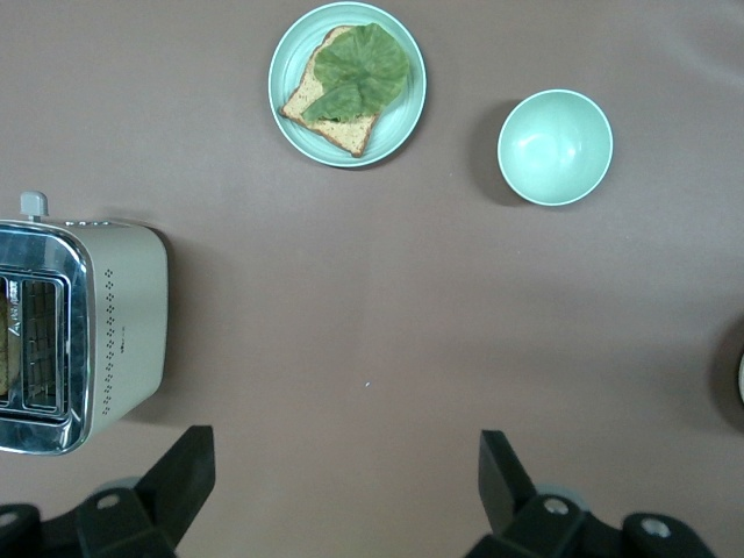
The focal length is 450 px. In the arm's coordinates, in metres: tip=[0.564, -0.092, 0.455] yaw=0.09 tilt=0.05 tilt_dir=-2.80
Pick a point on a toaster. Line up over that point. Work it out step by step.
Toaster: at (78, 335)
Where the gripper would land: (383, 296)
Error right in the image: about -0.311 m
Error up in the image: about -0.016 m
Image right, in the arm's axes = (cos(yaw), sin(yaw)) = (cos(0.09), sin(0.09)) = (0.996, 0.090)
Image up, in the arm's axes = (-sin(yaw), cos(yaw)) = (-0.090, 0.996)
Move = error right * image right + error up * image up = -0.311 * (0.996, 0.090) + (-0.016) * (-0.090, 0.996) = (-0.308, -0.044) m
Goal = tip + move = (0.564, -0.092) + (-0.308, -0.044) = (0.256, -0.136) m
Length of the move = sqrt((-0.308)^2 + (-0.044)^2) = 0.311 m
Lined up before moving (within 0.02 m)? 0.311 >= 0.02, so no
